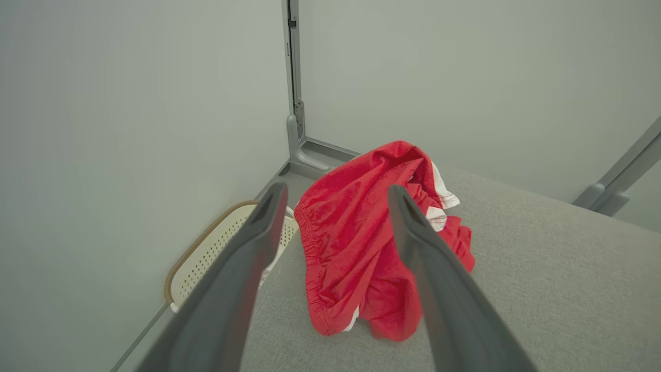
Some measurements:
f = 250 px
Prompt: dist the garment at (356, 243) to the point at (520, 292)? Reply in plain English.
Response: 23.0 cm

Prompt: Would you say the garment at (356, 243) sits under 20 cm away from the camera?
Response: No

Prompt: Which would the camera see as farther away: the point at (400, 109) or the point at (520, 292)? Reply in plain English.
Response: The point at (400, 109) lies farther out.

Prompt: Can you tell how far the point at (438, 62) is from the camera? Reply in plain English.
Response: I'd estimate 67.0 cm.

